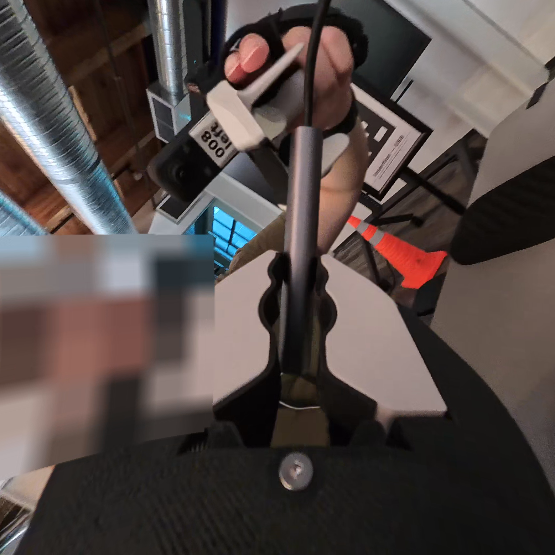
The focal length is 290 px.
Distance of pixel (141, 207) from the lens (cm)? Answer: 476.0 centimetres
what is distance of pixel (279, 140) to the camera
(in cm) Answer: 22.3 centimetres
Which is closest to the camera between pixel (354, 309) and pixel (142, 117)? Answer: pixel (354, 309)
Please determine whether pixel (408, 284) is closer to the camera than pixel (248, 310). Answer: no
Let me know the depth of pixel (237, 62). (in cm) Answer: 15.6 centimetres
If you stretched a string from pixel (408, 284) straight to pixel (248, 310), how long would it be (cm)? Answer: 208.9 centimetres
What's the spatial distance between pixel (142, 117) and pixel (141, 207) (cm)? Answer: 138.8 centimetres
